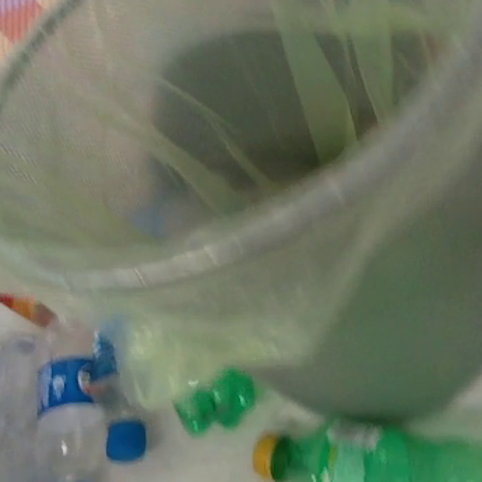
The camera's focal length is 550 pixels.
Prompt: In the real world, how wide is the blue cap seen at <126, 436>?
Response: 3.0 centimetres

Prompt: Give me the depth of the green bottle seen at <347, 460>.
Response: 31.7 centimetres

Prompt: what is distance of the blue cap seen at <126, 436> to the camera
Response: 41.3 centimetres

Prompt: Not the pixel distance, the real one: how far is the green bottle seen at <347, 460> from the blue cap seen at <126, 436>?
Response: 17.9 centimetres

